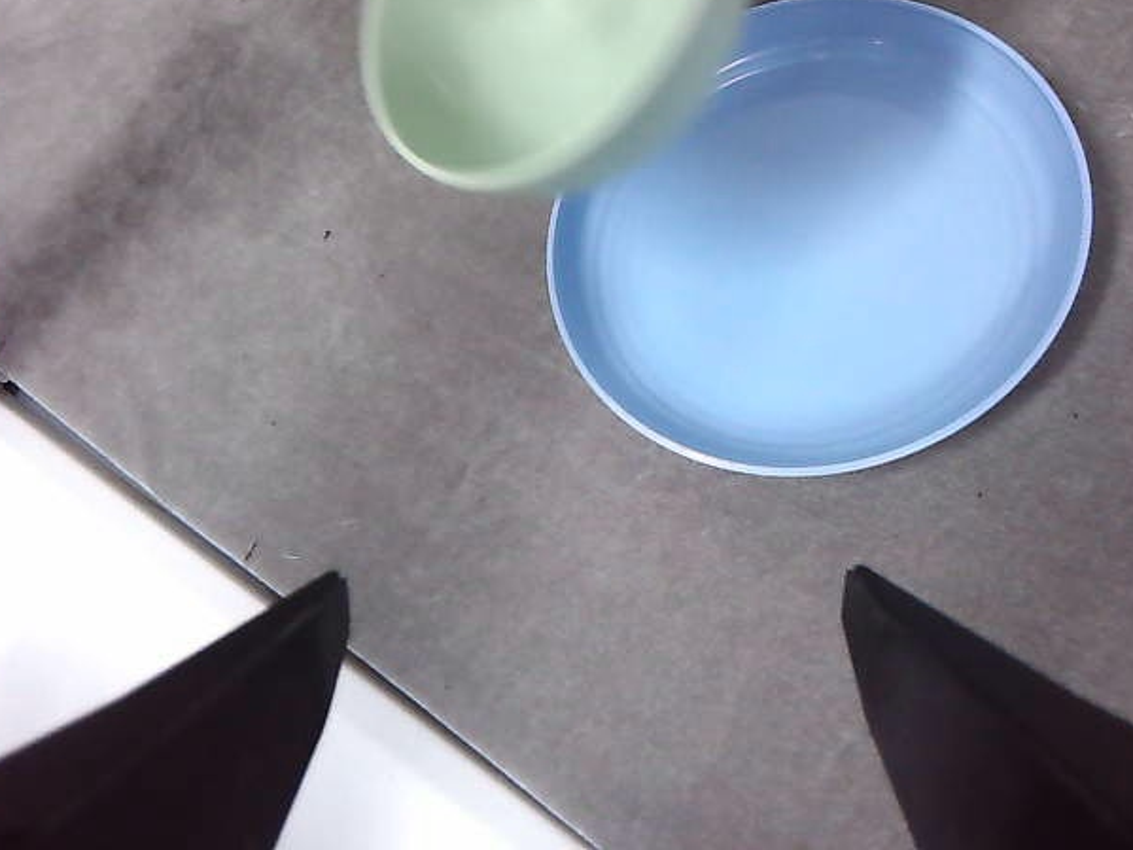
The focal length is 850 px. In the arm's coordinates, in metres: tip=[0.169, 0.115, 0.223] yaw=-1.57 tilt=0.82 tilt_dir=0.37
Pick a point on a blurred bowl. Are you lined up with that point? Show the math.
Blurred bowl: at (534, 55)
Spot straight below the gripper: (798, 680)
Gap right in the picture ≈ -0.076 m
Gap up in the picture ≈ 0.236 m
Picture right, in the arm's axes = (cos(yaw), sin(yaw)) = (cos(-1.57), sin(-1.57)) = (0.001, -1.000)
Picture up, in the arm's axes = (-sin(yaw), cos(yaw)) = (1.000, 0.001)
Move = gap right × picture right + gap up × picture up = -0.076 × (0.001, -1.000) + 0.236 × (1.000, 0.001) = (0.236, 0.076) m
New position = tip + move = (0.169, 0.115) + (0.236, 0.076) = (0.405, 0.191) m
Distance to move = √(0.236² + 0.076²) = 0.248 m
Lined up (within 0.02 m)? 0.248 ≥ 0.02, so no
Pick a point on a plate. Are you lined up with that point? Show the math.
Plate: at (846, 247)
Spot straight below the gripper: (798, 680)
Gap right in the picture ≈ 0.033 m
Gap up in the picture ≈ 0.160 m
Picture right, in the arm's axes = (cos(yaw), sin(yaw)) = (cos(-1.57), sin(-1.57)) = (0.001, -1.000)
Picture up, in the arm's axes = (-sin(yaw), cos(yaw)) = (1.000, 0.001)
Move = gap right × picture right + gap up × picture up = 0.033 × (0.001, -1.000) + 0.160 × (1.000, 0.001) = (0.160, -0.033) m
New position = tip + move = (0.169, 0.115) + (0.160, -0.033) = (0.329, 0.082) m
Distance to move = √(0.160² + (-0.033)²) = 0.163 m
Lined up (within 0.02 m)? 0.163 ≥ 0.02, so no
